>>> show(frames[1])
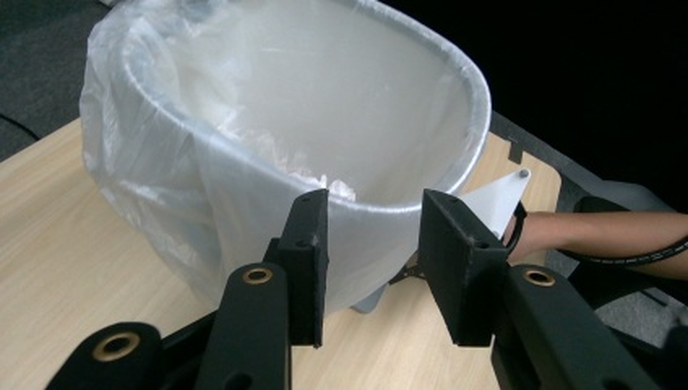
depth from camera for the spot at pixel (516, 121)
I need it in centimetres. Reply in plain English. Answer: Maybe 137.8cm.
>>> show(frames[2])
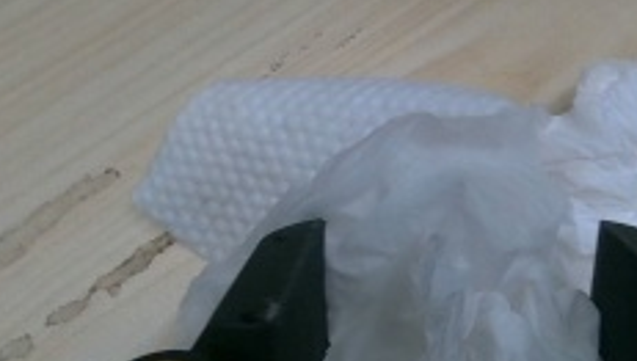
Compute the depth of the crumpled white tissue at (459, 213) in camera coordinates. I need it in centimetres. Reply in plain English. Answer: About 10.4cm from the camera.
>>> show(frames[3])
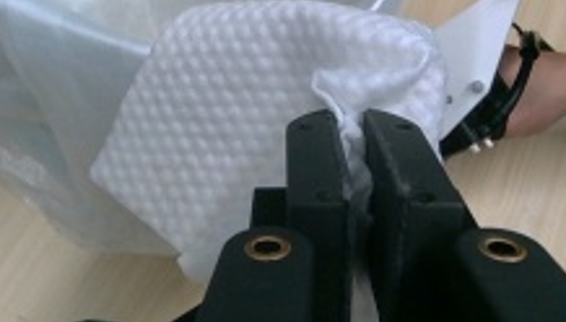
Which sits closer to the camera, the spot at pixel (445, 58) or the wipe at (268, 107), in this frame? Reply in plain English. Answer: The wipe at (268, 107), it seems.
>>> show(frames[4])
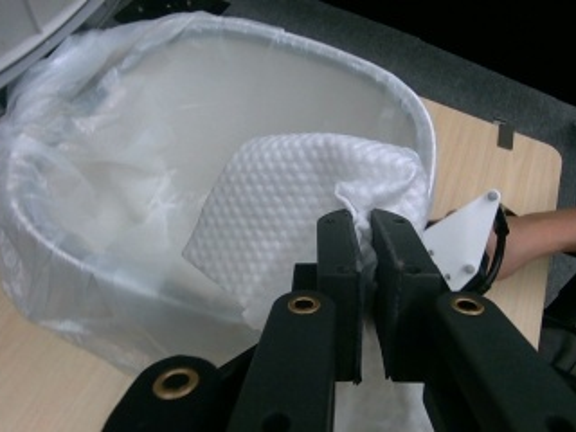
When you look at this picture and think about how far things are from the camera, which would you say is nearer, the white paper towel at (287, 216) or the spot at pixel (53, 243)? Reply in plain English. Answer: The white paper towel at (287, 216) is the nearer one.
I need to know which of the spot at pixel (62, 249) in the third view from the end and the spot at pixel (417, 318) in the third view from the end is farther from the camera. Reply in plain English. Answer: I'd go with the spot at pixel (62, 249) in the third view from the end.
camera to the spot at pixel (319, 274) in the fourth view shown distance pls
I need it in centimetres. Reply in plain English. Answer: It's about 8.0cm away.
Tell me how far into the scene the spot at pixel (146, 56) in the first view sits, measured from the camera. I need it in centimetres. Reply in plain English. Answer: The depth is 18.6cm.
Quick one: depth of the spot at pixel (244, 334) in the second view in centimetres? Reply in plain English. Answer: That's 7.0cm.
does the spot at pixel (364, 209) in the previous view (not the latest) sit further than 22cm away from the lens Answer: No
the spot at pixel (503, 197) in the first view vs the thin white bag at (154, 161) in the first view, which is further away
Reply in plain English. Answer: The spot at pixel (503, 197) in the first view, by depth.
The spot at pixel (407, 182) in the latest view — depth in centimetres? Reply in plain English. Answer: Roughly 13.4cm.
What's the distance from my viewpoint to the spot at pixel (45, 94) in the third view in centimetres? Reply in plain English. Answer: Its depth is about 20.2cm.
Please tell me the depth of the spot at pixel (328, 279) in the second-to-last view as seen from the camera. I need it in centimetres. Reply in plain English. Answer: Looks like 8.2cm.
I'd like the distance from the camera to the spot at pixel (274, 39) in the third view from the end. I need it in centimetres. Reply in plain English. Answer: Close to 16.4cm.
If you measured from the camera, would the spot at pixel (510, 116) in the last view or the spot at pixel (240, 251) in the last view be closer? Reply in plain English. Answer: The spot at pixel (240, 251) in the last view is in front.
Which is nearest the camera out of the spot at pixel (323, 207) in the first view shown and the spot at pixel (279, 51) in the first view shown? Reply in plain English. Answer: The closer one is the spot at pixel (323, 207) in the first view shown.
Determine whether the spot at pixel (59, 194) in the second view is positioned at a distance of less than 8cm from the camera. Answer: No
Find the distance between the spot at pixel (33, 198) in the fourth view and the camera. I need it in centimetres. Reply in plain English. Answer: It's roughly 18.9cm from the lens.
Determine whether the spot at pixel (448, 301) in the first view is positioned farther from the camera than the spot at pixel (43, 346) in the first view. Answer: No
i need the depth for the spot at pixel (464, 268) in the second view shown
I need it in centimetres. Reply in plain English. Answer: That's 9.8cm.
